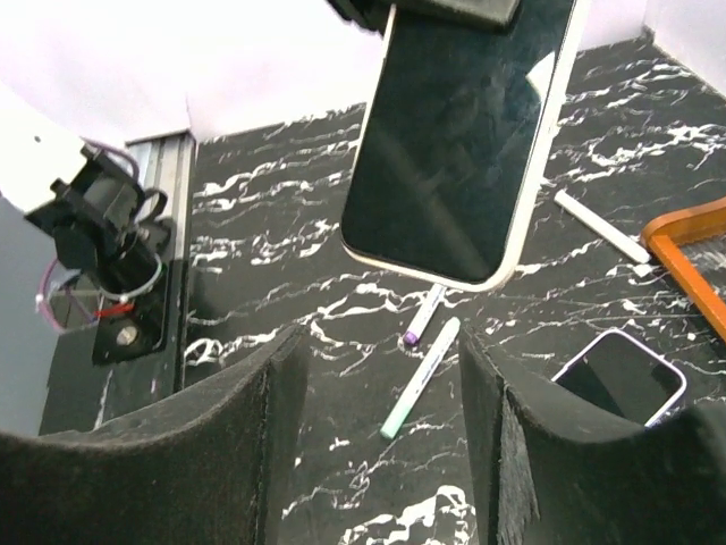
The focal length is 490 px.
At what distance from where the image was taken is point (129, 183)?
474mm

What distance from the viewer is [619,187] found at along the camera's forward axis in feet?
1.724

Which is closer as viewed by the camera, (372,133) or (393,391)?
(372,133)

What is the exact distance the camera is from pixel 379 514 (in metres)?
0.354

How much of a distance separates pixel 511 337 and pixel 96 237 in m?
0.379

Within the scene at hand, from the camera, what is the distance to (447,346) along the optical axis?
16.96 inches

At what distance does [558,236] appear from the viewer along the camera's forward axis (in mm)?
496

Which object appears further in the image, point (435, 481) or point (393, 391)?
point (393, 391)

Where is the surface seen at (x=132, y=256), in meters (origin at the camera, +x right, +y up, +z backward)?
(-0.227, 0.016, -0.508)

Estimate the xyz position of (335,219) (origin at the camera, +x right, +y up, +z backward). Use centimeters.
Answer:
(-3.0, 6.1, -57.5)

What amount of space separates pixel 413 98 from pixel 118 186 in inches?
14.40

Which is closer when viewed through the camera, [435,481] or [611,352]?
[435,481]

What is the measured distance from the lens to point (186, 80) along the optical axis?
0.694 metres

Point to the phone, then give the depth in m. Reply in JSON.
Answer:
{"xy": [459, 148], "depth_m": 0.178}

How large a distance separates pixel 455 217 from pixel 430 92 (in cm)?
5.0

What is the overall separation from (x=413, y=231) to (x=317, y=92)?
2.017 feet

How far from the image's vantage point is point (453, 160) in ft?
0.588

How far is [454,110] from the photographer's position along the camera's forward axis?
0.594 ft
